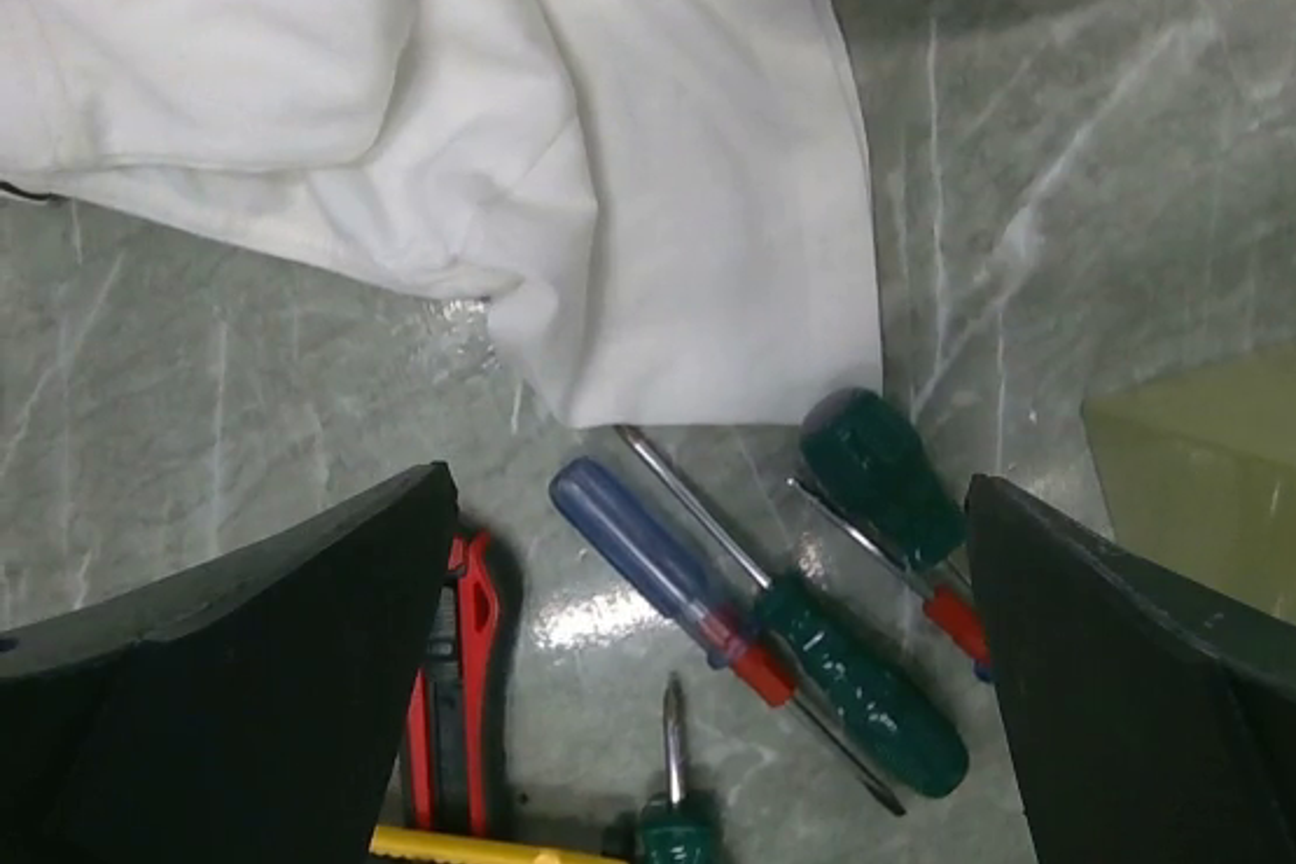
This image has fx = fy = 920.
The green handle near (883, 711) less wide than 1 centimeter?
no
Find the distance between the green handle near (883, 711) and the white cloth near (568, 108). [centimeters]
approx. 21.1 centimeters
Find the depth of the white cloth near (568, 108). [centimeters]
approx. 27.6 centimeters
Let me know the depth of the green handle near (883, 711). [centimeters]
approx. 28.9 centimeters
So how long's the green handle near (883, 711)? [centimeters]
approx. 8.6 centimeters
